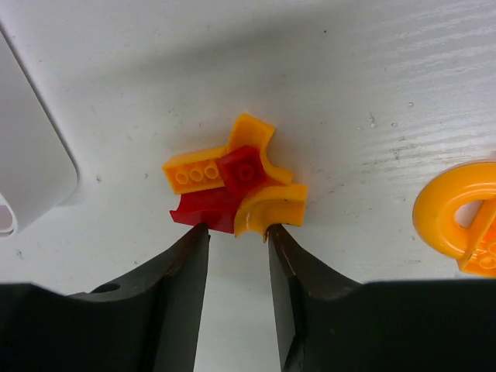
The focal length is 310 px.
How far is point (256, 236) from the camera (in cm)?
16.5
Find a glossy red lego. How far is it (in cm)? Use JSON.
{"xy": [243, 174], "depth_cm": 12.8}
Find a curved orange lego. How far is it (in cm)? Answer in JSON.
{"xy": [276, 204], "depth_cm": 13.5}
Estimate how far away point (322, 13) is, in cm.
10.5
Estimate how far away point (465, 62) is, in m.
0.102
